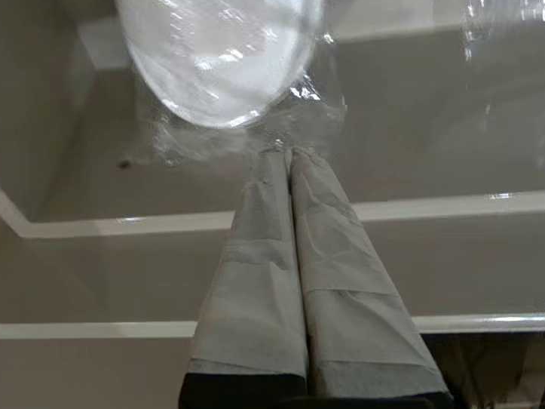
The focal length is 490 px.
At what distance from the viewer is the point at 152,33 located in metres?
0.26

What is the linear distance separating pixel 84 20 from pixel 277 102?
0.16 metres

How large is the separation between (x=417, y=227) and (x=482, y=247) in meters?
0.03

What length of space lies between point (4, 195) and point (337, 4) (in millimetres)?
241

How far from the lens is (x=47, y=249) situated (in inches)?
11.15

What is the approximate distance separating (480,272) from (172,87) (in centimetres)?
18.6

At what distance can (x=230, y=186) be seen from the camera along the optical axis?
27.8cm

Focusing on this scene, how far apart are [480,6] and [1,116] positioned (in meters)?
0.30

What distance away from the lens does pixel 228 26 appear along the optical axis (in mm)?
250

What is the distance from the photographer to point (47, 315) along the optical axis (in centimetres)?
25.3

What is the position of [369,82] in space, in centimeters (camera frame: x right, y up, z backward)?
(6.1, 7.8, -31.6)

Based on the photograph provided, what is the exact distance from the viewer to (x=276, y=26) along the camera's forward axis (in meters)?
0.25

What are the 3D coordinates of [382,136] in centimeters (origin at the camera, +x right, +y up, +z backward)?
(6.3, 3.9, -28.7)

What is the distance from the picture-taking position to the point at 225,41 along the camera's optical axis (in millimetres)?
255

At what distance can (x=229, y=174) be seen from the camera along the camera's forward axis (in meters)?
0.28

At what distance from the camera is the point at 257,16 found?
25.0 centimetres

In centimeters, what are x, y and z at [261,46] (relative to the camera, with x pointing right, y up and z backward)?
(-0.6, 8.4, -26.0)

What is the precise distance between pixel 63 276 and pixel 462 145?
232mm
